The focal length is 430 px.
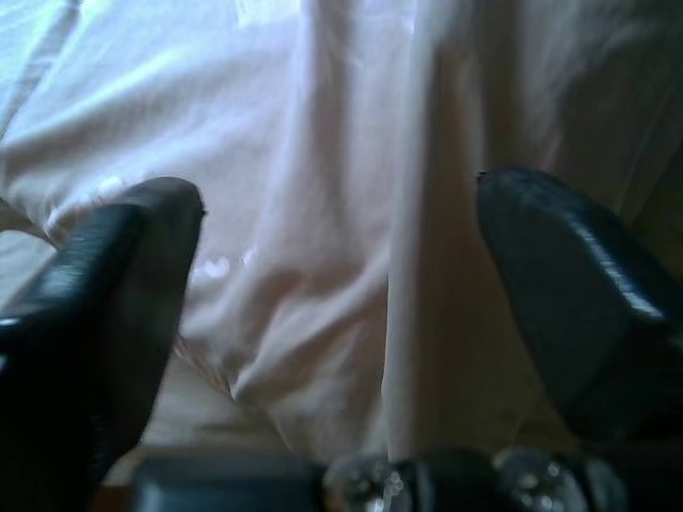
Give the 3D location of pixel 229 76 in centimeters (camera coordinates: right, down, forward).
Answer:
(-5.0, -8.0, 19.6)

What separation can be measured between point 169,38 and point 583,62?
0.197m

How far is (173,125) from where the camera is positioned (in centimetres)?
20.6

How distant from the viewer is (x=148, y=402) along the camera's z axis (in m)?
0.071

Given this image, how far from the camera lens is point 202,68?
0.672 feet

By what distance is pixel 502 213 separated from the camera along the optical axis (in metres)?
0.088

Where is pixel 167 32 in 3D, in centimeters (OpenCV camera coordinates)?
(-9.1, -11.6, 22.6)

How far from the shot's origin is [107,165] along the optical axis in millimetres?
222

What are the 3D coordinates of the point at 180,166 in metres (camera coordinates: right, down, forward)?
(-0.071, -0.038, 0.192)

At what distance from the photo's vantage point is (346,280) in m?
0.157

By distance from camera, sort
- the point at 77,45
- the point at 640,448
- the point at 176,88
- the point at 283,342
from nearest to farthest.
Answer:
the point at 640,448 → the point at 283,342 → the point at 176,88 → the point at 77,45

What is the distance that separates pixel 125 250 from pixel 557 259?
6.8cm

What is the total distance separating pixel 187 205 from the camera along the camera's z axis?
0.091 meters

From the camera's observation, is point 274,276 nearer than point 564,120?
No

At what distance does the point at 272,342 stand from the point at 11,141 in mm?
219

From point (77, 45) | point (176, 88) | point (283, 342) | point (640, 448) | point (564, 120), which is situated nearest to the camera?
point (640, 448)

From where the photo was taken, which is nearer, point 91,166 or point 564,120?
point 564,120

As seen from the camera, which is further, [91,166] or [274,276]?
[91,166]

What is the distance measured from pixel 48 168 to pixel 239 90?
0.434 ft

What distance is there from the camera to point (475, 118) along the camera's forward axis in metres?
0.126

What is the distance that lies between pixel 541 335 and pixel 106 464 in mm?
73

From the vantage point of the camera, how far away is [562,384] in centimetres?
7.1
